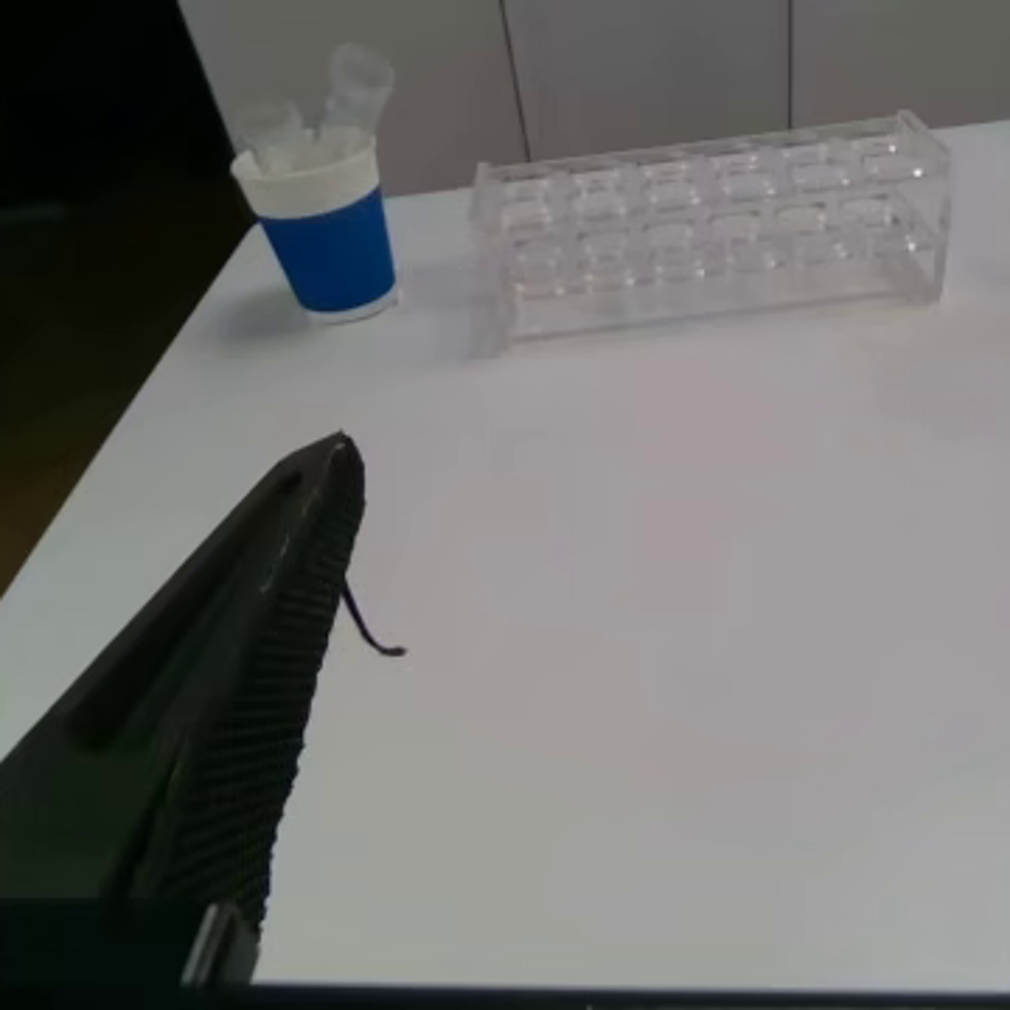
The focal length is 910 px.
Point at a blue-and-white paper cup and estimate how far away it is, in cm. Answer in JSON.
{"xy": [315, 206], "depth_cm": 47.9}
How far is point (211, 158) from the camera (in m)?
3.27
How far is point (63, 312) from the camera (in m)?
2.42
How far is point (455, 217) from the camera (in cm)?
62.6
